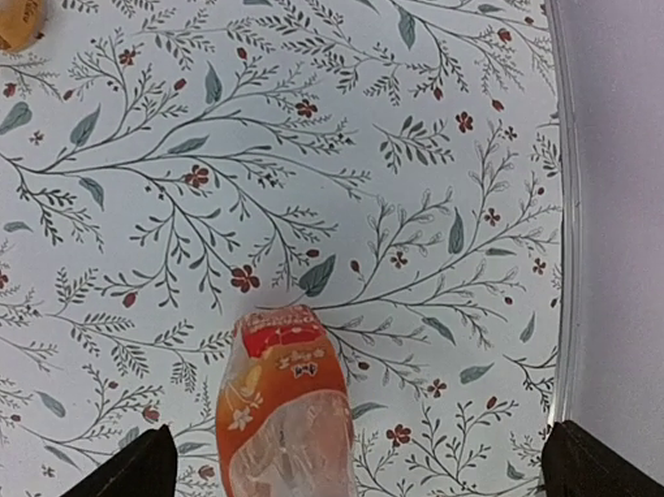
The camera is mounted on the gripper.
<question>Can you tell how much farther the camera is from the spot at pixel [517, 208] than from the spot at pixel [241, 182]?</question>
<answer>0.048 m</answer>
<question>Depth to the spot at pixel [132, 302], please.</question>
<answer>0.274 m</answer>
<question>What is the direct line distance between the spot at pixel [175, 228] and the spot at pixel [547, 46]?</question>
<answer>0.365 m</answer>
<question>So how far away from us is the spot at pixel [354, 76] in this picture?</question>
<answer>0.315 m</answer>
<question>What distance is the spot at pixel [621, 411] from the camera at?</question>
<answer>0.319 m</answer>
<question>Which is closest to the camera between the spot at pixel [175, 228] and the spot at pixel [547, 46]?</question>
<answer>the spot at pixel [175, 228]</answer>
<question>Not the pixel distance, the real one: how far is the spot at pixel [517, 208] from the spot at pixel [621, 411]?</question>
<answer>0.210 m</answer>
